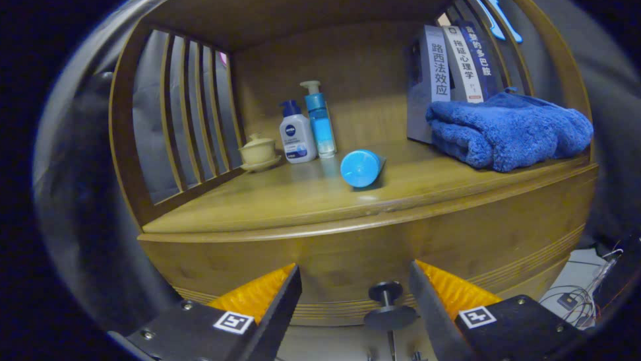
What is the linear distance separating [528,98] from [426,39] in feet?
0.668

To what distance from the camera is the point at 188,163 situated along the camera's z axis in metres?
0.330

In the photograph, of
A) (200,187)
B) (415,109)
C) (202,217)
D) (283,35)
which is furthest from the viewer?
(283,35)

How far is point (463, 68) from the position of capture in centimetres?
24.8

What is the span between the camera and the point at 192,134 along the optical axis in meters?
0.327

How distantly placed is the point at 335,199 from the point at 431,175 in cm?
8.7

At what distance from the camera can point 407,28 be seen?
1.235 ft

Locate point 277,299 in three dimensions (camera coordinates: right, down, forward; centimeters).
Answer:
(-2.5, 7.0, 9.4)

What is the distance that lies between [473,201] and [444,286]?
0.069 meters

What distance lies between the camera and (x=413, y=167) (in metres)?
0.204

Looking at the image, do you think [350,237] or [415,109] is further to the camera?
[415,109]

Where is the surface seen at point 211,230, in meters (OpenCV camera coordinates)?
(-0.094, 0.047, 0.163)

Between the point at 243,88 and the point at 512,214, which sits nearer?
the point at 512,214

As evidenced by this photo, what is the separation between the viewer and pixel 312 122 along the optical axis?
410 mm

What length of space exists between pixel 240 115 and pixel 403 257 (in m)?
0.521

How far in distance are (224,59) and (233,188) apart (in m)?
0.426

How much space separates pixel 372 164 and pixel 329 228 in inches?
2.68

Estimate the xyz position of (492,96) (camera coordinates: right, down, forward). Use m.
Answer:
(0.272, -0.164, 0.244)

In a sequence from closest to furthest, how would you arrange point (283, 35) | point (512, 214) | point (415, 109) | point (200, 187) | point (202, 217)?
point (512, 214), point (202, 217), point (200, 187), point (415, 109), point (283, 35)

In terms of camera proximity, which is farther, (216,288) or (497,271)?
(216,288)

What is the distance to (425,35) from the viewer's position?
0.254 m

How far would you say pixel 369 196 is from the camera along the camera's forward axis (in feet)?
0.503

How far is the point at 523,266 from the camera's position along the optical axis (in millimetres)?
121
